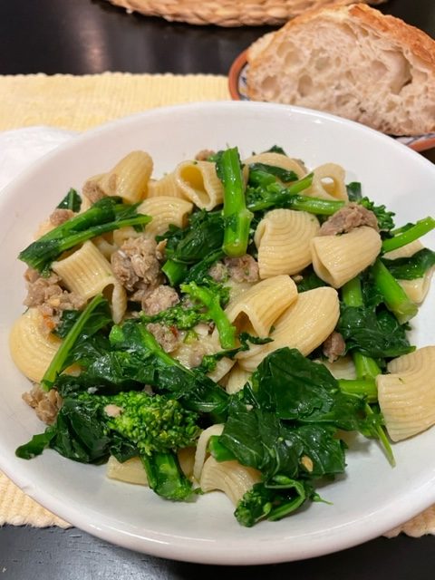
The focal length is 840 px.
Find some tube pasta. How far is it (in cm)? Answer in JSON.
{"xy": [299, 326], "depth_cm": 37.8}
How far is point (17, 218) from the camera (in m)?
0.433
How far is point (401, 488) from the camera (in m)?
0.332
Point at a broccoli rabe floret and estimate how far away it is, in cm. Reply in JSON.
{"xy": [150, 421], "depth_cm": 34.4}
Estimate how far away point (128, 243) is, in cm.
41.1
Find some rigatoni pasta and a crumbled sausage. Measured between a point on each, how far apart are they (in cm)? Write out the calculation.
Rigatoni pasta: pixel (285, 242), depth: about 40.0 cm
Crumbled sausage: pixel (50, 298), depth: about 39.5 cm
Offset in the image plane: about 11.3 cm
Depth offset = 40.0 - 39.5 = 0.5 cm
Distance = sqrt(offset in the image plane^2 + depth offset^2) = sqrt(11.3^2 + 0.5^2) = 11.3 cm
